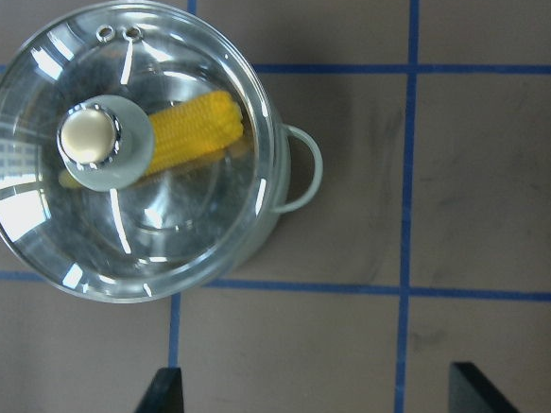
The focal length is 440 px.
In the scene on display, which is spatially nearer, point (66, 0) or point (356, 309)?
point (356, 309)

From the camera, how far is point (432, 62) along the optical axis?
1.488 ft

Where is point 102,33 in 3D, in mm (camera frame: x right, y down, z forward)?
(-143, -143, 365)

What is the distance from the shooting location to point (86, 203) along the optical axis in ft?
1.35

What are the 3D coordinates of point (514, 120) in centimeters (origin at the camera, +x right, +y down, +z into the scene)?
(24.6, -8.8, 44.4)

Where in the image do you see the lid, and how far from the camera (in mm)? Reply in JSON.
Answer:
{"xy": [165, 232], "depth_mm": 426}

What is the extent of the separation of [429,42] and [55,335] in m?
0.51

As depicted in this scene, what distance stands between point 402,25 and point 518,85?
134 millimetres

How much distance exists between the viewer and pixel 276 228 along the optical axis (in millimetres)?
465

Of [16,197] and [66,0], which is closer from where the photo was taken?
[16,197]

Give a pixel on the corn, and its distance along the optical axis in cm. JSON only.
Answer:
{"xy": [198, 131], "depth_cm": 38.2}

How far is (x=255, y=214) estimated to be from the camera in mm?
339

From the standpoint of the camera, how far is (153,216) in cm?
43.1

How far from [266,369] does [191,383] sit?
8.4 centimetres

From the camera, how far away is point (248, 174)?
0.41m

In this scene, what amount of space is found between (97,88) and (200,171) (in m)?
0.12

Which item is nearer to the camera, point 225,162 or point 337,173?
point 225,162

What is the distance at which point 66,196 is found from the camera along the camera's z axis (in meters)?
0.40

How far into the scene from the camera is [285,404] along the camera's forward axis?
460 mm
